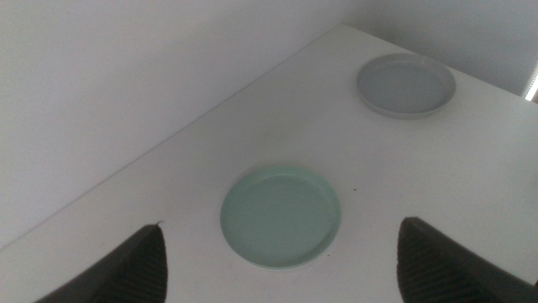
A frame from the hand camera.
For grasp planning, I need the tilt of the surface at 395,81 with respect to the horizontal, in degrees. 2
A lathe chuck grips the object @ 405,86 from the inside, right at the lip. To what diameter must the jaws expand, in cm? 16.5
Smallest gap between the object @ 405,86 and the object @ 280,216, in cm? 17.9
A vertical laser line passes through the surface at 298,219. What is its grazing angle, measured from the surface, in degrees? 88
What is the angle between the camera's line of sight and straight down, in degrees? 42
